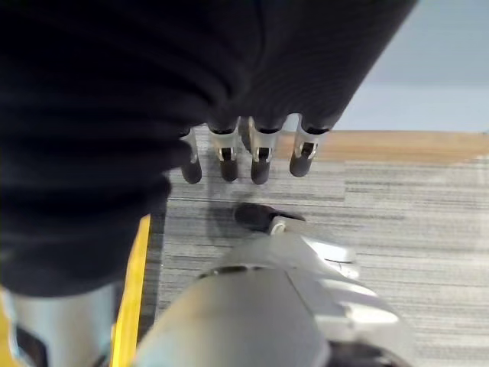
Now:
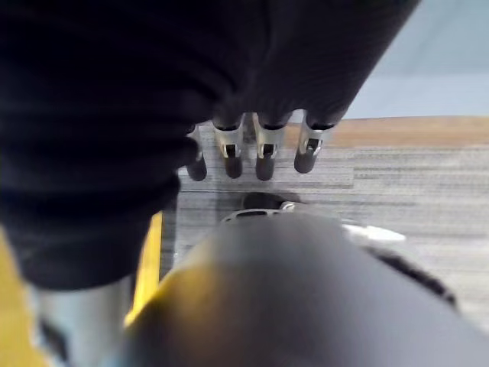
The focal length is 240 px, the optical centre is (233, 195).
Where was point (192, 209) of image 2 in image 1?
[181, 218]
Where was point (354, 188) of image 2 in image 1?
[345, 201]
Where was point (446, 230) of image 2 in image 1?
[435, 245]
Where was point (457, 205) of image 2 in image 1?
[444, 220]
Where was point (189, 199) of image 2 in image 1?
[179, 207]
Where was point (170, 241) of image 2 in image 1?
[156, 251]
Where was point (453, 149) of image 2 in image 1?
[439, 166]
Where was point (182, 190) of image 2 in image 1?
[172, 198]
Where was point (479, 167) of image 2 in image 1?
[464, 184]
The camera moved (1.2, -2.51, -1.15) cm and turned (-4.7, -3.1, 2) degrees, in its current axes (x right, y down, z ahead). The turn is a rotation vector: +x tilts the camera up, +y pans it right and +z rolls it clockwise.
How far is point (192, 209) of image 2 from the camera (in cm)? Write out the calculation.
Match in image 1: (181, 218)
Lens distortion: small
Corrected for the turn = (181, 218) rotated by (4.7, 3.1, -2) degrees = (195, 200)
Disparity in y = 200 - 209 = -9 px, too small to triangulate
Depth by eye ≈ 62.0 cm
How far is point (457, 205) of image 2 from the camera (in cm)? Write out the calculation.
Match in image 1: (444, 220)
Lens distortion: small
Corrected for the turn = (444, 220) rotated by (4.7, 3.1, -2) degrees = (468, 193)
Disparity in y = 193 - 205 = -12 px
Pixels from centre = 193 - 195 = -2 px
Depth = (focal length × move down - pixels from centre × move ahead) / disparity = (240 × (-2.51) - (-2) × (-1.15)) / (-12) = (-602.4 - 2.3) / (-12) = -604.7 / (-12) = 50.4 cm
